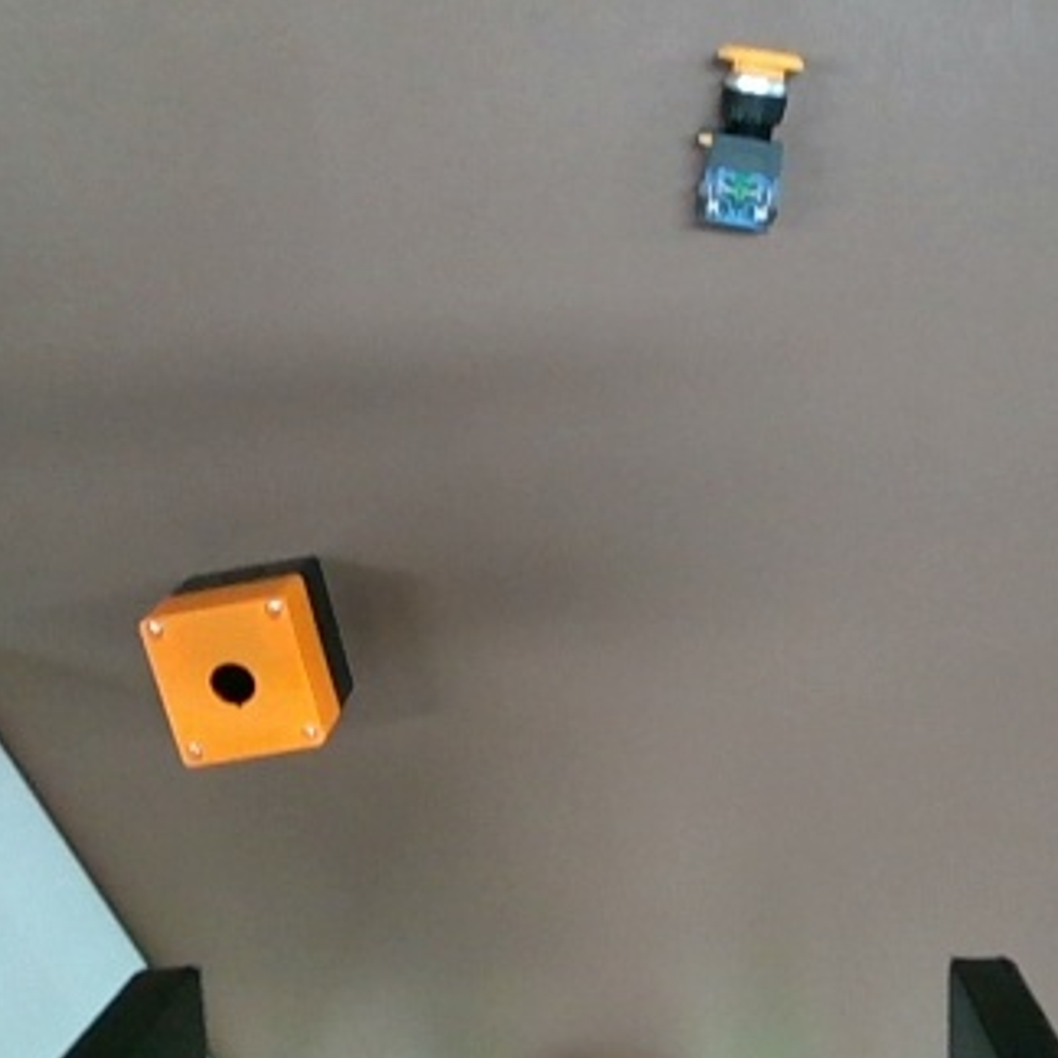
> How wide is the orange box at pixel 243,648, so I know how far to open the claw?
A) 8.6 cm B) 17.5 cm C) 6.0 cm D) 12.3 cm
A
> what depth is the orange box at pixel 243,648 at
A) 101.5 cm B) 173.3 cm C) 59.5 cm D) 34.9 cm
C
